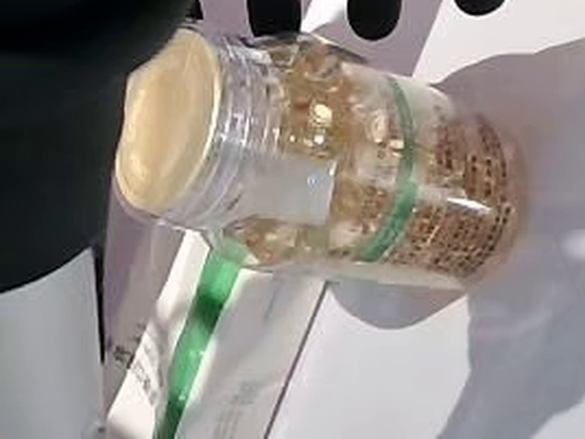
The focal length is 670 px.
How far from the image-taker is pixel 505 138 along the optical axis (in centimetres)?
17.0

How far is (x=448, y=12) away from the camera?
0.635 ft

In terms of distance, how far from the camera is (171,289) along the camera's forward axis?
8.88 inches

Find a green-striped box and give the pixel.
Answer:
(201, 394)

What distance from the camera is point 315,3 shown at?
0.244m

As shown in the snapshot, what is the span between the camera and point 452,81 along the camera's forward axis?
189 millimetres
